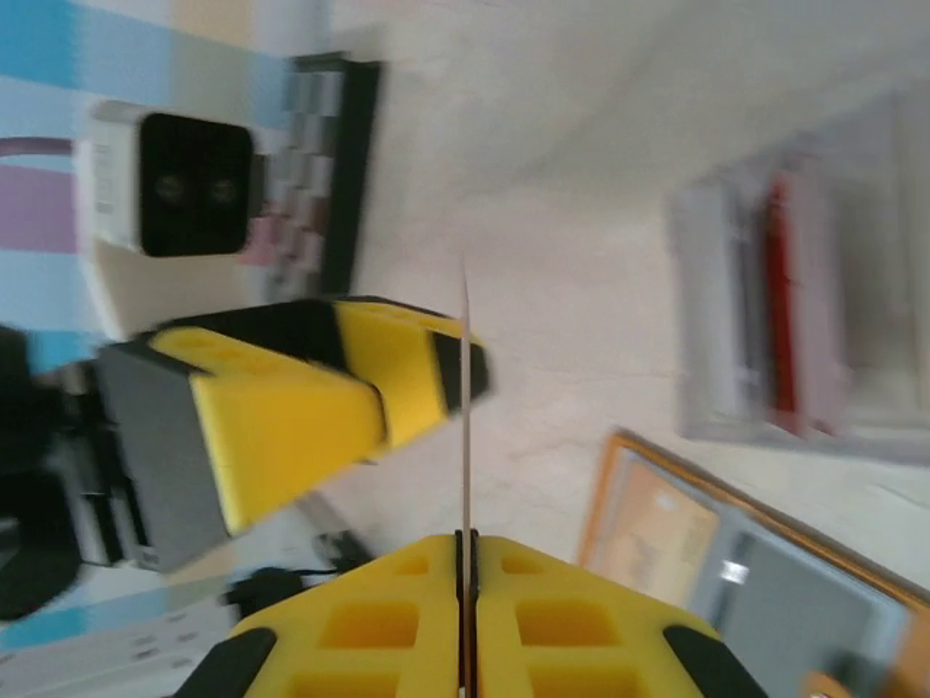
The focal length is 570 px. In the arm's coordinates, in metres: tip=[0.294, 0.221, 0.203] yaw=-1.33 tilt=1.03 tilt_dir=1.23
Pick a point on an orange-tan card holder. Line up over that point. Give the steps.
Orange-tan card holder: at (656, 532)
Spot straight below the gripper: (908, 451)
Offset right in the picture ≈ -0.110 m
Offset up in the picture ≈ -0.053 m
Picture right, in the arm's axes = (cos(yaw), sin(yaw)) = (cos(-1.33), sin(-1.33)) = (0.238, -0.971)
Picture up, in the arm's axes = (-sin(yaw), cos(yaw)) = (0.971, 0.238)
Move = offset right · picture right + offset up · picture up = -0.110 · (0.238, -0.971) + (-0.053) · (0.971, 0.238) = (-0.078, 0.094) m
Target = tip + move = (0.294, 0.221) + (-0.078, 0.094) = (0.216, 0.315) m
Distance to move = √((-0.078)² + 0.094²) = 0.122 m
Lined up already (within 0.02 m)? 0.122 ≥ 0.02, so no
